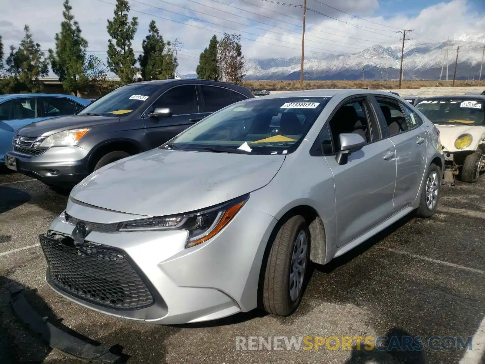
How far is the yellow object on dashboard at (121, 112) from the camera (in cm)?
587.9
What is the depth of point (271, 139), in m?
3.277
